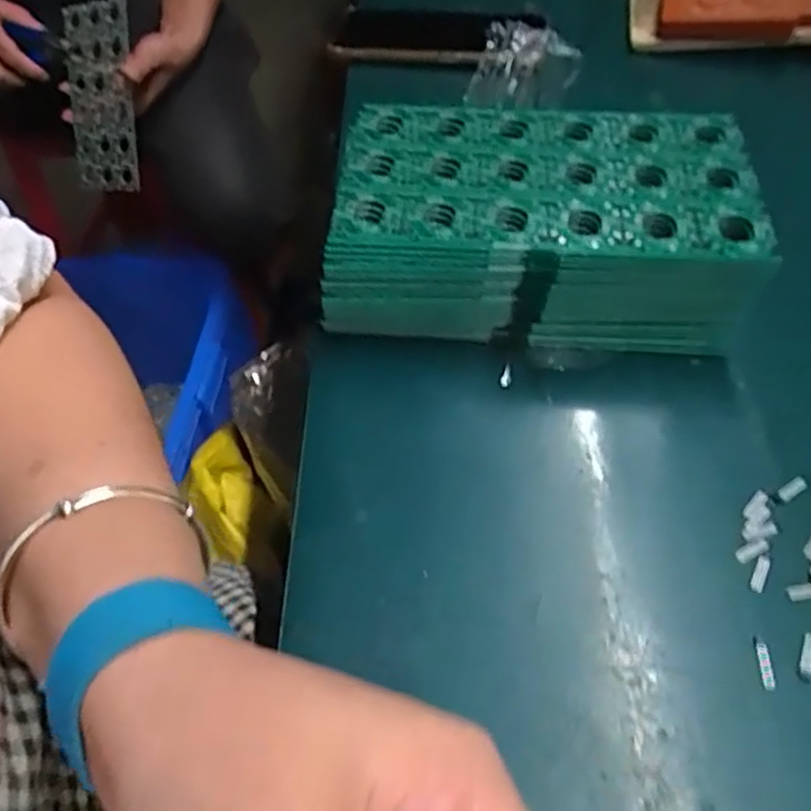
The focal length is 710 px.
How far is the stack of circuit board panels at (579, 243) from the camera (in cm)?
38.0
